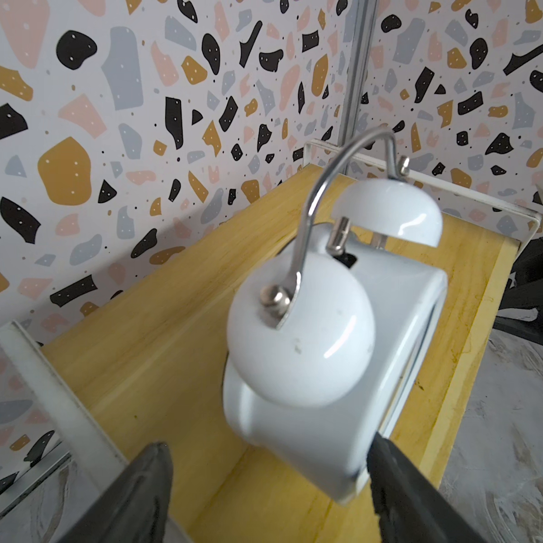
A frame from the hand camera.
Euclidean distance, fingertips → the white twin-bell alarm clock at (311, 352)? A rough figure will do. 5 centimetres.
